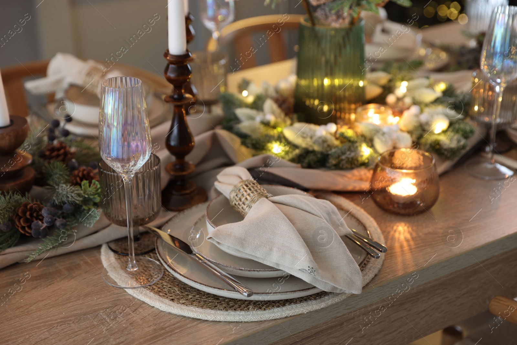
For this photo, is the round woven placemat located at (237, 308) or the brown wooden candlestick located at (180, 138) closer to the camera? Answer: round woven placemat
What is the longest dimension of the brown wooden candlestick located at (180, 138), in metres? A rough figure will do. Digits only. Answer: 0.24
